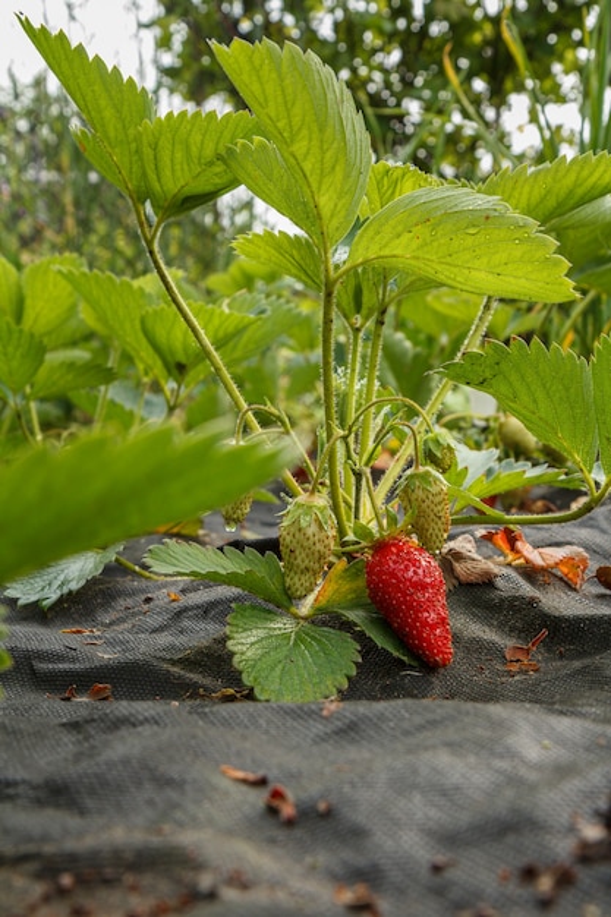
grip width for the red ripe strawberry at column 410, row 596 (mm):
24
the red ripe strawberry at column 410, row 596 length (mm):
46
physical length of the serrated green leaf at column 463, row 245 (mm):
67
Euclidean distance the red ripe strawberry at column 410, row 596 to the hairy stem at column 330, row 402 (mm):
76
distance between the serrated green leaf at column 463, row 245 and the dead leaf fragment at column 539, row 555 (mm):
161
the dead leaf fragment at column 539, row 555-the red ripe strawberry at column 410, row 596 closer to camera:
red ripe strawberry
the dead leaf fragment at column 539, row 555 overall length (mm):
46
